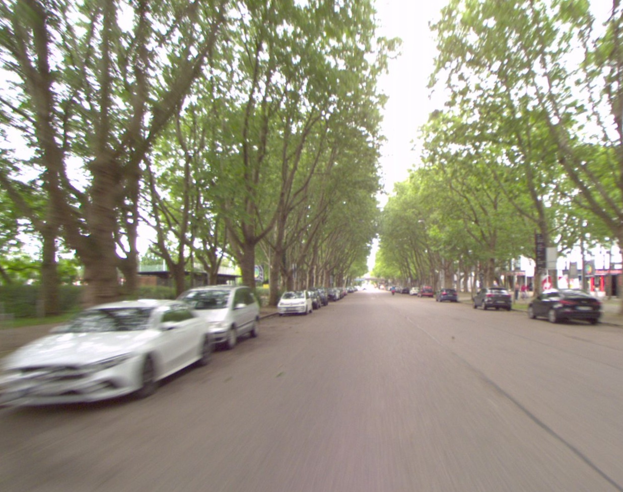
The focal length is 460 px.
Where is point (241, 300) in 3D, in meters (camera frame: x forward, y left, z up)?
(13.68, 1.93, -1.62)

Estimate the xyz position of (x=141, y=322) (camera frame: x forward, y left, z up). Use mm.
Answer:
(9795, 3374, -1611)

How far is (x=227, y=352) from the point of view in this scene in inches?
472

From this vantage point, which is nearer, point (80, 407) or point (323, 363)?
point (80, 407)

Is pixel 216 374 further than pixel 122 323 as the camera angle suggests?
Yes

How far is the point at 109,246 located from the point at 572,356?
1216 cm

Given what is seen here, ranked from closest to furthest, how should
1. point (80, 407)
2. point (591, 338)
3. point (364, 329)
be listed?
point (80, 407) < point (591, 338) < point (364, 329)

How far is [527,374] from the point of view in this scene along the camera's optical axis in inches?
301

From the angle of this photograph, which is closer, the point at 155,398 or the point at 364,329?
the point at 155,398

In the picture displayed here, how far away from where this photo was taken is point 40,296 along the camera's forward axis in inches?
1033

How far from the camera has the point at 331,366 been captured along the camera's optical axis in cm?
942

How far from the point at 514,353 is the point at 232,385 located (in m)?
6.32

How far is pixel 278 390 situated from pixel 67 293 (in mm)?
26598

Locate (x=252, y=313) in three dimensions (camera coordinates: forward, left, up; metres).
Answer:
(14.26, 1.70, -2.11)

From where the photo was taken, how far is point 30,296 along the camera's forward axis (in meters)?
24.9

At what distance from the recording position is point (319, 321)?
21.4 metres

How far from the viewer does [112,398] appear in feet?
21.0

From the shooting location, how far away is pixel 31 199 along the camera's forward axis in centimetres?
3291

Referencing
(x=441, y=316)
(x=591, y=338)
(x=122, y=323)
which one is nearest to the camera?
(x=122, y=323)

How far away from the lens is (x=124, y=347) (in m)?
7.11

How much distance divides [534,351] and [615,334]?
19.1ft

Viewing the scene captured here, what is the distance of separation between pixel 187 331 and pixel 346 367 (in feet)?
10.4

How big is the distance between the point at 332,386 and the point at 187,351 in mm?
2892
